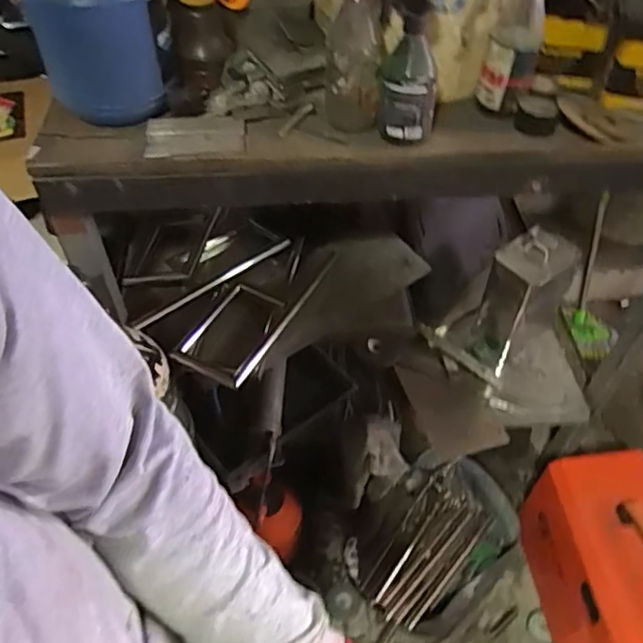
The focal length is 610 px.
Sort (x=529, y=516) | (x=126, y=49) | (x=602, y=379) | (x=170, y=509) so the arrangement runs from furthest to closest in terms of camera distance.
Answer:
(x=529, y=516) → (x=602, y=379) → (x=126, y=49) → (x=170, y=509)

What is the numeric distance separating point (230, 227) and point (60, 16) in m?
0.52

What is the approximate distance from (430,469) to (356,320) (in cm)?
59.8

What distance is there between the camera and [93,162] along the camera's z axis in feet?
2.27

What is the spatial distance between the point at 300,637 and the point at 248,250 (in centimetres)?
74.7

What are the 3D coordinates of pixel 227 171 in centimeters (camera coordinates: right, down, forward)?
(-10.7, -17.3, 70.6)

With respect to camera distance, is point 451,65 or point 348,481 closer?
point 451,65

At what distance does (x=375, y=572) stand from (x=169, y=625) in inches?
34.61

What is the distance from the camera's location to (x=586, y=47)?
76.8 cm

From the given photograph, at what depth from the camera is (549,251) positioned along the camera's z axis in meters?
1.20

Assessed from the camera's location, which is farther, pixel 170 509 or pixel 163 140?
pixel 163 140

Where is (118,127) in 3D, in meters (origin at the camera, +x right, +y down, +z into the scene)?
(-0.240, -0.231, 0.737)

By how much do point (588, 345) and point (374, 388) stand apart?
0.86 meters

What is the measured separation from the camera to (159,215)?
1.11m

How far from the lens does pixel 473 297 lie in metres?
1.54

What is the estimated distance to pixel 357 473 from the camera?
116.4 cm

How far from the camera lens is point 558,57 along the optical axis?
79.2 centimetres

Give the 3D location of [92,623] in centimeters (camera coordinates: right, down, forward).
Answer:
(-13.5, 17.9, 37.3)

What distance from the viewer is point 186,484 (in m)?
0.44

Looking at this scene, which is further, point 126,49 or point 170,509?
point 126,49

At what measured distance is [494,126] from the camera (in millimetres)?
755

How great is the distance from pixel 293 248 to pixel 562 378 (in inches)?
24.41

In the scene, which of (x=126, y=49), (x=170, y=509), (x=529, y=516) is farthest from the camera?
(x=529, y=516)
